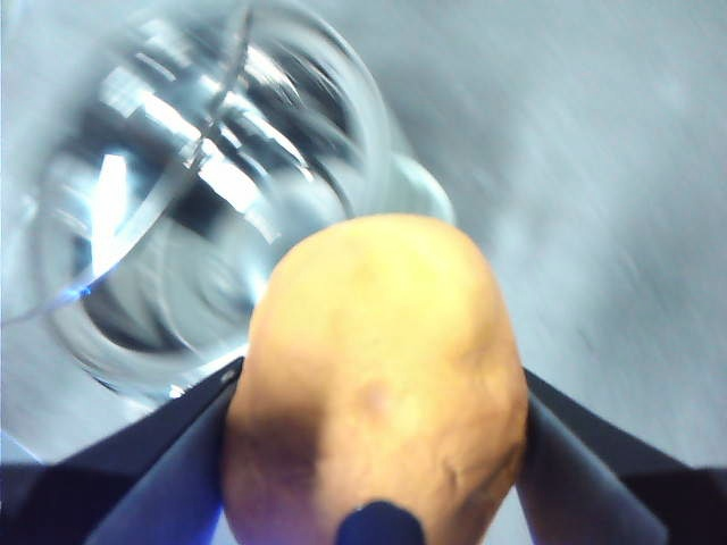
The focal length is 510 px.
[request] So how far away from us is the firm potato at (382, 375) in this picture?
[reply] 81mm
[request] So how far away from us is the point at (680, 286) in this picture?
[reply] 325mm
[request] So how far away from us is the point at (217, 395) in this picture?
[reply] 104mm
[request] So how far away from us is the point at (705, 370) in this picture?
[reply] 306mm
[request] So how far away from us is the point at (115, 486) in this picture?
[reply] 69mm
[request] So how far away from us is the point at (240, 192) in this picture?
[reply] 362mm
